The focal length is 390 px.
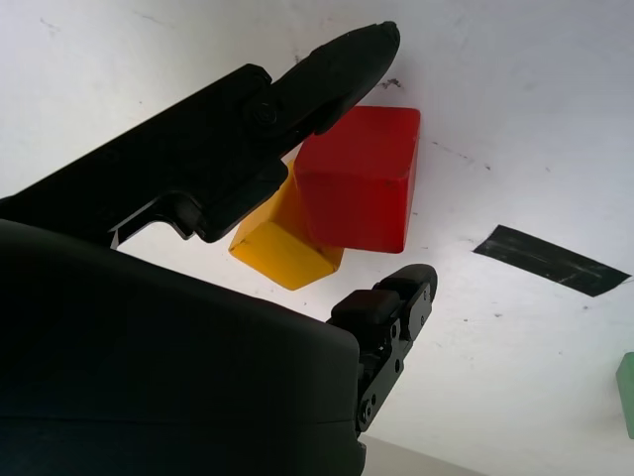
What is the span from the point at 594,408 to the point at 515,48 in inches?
15.03

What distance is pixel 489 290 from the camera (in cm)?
26.9

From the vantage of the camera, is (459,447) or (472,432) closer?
(472,432)

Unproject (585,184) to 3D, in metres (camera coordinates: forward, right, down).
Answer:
(0.185, 0.125, -0.026)

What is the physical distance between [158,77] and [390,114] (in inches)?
4.82

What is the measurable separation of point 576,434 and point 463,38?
1.592 ft

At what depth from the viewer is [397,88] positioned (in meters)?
0.171

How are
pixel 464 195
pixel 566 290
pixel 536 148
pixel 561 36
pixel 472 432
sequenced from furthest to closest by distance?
pixel 472 432 > pixel 566 290 > pixel 464 195 > pixel 536 148 > pixel 561 36

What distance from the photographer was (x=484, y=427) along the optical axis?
50.9 cm

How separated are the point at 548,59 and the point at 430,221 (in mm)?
105

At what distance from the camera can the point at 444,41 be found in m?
0.151

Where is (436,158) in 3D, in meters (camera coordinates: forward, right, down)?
(0.195, 0.055, -0.040)

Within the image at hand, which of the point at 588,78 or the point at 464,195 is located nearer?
the point at 588,78

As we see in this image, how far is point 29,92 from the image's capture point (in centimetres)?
23.3

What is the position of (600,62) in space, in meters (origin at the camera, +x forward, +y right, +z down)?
(0.143, 0.102, -0.065)

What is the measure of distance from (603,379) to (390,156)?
12.41 inches

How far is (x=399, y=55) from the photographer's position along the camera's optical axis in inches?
6.29

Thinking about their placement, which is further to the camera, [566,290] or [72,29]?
[566,290]

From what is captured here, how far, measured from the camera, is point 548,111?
0.532ft

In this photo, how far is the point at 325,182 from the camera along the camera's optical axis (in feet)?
0.490

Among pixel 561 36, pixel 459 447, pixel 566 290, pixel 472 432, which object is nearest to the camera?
pixel 561 36

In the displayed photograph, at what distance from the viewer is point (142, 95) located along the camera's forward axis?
8.32 inches

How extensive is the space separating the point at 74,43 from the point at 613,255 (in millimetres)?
309
